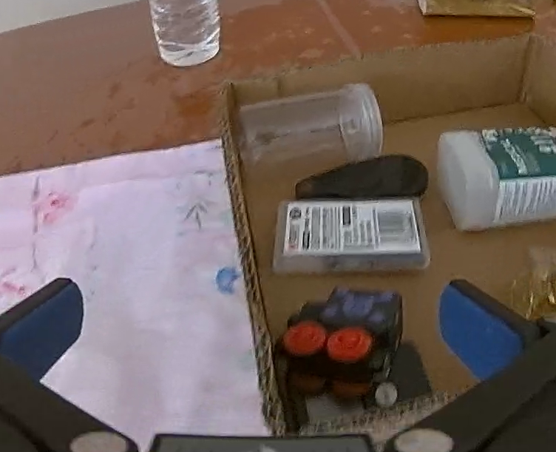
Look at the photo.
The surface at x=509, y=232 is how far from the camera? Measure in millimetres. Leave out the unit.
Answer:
316
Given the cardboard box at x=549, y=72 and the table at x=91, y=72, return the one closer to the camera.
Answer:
cardboard box
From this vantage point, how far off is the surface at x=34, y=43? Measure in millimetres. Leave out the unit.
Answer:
558
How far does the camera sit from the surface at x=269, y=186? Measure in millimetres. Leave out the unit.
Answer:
365
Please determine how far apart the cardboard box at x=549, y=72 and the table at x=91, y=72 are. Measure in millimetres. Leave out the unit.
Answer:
414
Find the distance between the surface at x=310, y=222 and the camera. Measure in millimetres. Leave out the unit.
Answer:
320
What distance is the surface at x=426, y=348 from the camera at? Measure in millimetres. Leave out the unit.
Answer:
275
